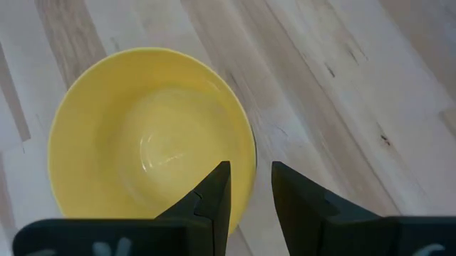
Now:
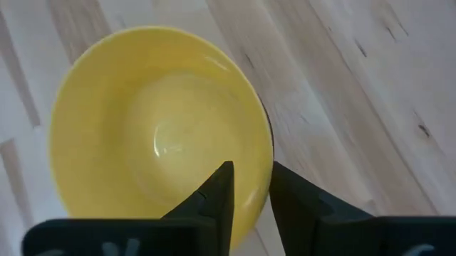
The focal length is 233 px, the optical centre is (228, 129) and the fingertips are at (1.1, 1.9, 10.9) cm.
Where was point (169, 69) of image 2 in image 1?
[163, 85]
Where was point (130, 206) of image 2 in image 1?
[122, 212]
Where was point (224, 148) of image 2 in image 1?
[212, 157]
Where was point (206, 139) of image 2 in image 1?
[196, 148]
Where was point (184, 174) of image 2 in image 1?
[175, 182]
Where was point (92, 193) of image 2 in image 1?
[89, 197]
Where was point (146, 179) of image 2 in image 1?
[139, 186]
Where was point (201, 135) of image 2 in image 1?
[192, 145]
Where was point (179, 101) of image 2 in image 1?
[172, 114]
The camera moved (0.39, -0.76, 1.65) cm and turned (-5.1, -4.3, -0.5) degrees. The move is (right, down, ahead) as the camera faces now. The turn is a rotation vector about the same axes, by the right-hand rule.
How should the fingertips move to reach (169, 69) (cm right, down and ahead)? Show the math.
Match in image 1: (163, 85)
Lens distortion: small
Without the rotation = (163, 85) rotated by (5.1, 4.3, 0.5) degrees = (181, 64)
Parallax in x = 181 − 169 = 12 px
Pixels from centre = 181 − 228 = -47 px
Depth = (focal length × move right − pixels from centre × move ahead) ÷ parallax = (233 × 0.39 − (-47) × 1.65) ÷ 12 = (90.87 − (-77.55)) ÷ 12 = 168.42 ÷ 12 = 14.0 cm
Right of the camera = (x − centre x) × depth ÷ focal length = (169 − 228) × 14.0 ÷ 233 = -3.5 cm
Down from the camera = (y − centre y) × depth ÷ focal length = (69 − 129) × 14.0 ÷ 233 = -3.6 cm
From the fingertips = (right, down, depth) − fingertips = (-3.5, -3.6, 14.0) − (1.1, 1.9, 10.9) = (-4.6, -5.5, 3.1) cm
Between the fingers? no
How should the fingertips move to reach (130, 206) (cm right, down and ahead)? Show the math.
Match in image 1: (122, 212)
Lens distortion: small
Without the rotation = (122, 212) rotated by (5.1, 4.3, 0.5) degrees = (144, 186)
Parallax in y = 186 − 206 = -20 px
Pixels from centre = 186 − 129 = 57 px
Depth = (focal length × move down − pixels from centre × move ahead) ÷ parallax = (233 × (-0.76) − 57 × 1.65) ÷ (-20) = (-177.08 − 94.05) ÷ (-20) = -271.13 ÷ (-20) = 13.6 cm
Right of the camera = (x − centre x) × depth ÷ focal length = (130 − 228) × 13.6 ÷ 233 = -5.7 cm
Down from the camera = (y − centre y) × depth ÷ focal length = (206 − 129) × 13.6 ÷ 233 = 4.5 cm
From the fingertips = (right, down, depth) − fingertips = (-5.7, 4.5, 13.6) − (1.1, 1.9, 10.9) = (-6.8, 2.6, 2.7) cm
Between the fingers? no
